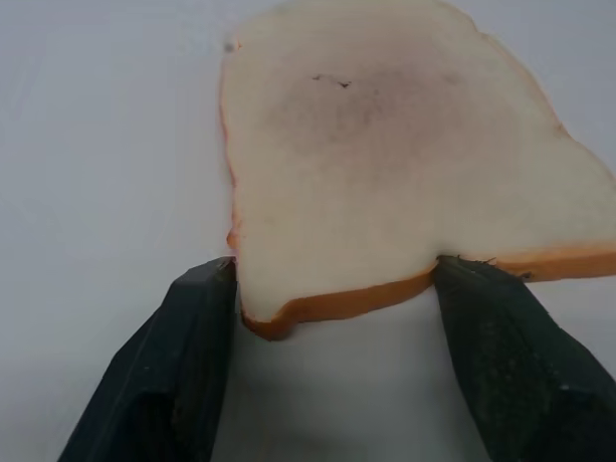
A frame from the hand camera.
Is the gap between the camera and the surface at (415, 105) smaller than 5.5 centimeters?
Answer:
Nope.
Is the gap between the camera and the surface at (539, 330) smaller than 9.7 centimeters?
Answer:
Yep.
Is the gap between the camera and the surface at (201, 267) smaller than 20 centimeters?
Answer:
Yep.
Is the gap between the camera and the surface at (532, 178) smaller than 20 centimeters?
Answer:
Yep.
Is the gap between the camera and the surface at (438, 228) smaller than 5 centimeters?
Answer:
Nope.
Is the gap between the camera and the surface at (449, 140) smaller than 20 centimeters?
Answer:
Yep.
